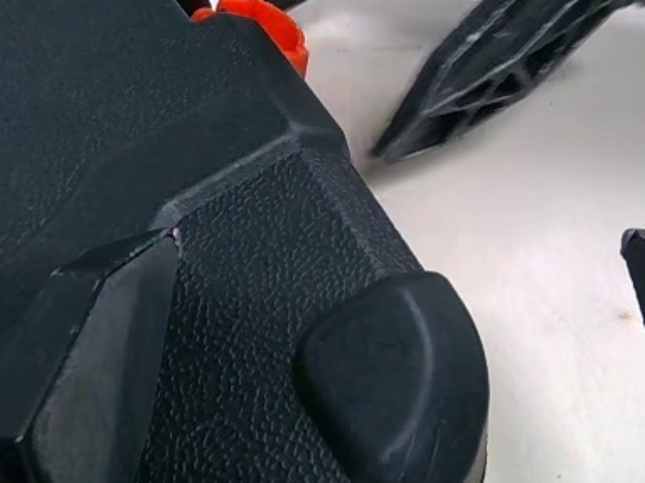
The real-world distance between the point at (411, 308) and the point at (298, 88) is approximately 53 mm.
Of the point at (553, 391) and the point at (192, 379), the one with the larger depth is the point at (553, 391).
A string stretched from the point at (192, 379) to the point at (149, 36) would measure 73 mm.
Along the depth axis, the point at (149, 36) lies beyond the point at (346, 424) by 43 mm.
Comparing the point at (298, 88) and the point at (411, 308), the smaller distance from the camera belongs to the point at (411, 308).
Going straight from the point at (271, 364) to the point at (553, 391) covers 78 mm.
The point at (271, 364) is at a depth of 99 mm.
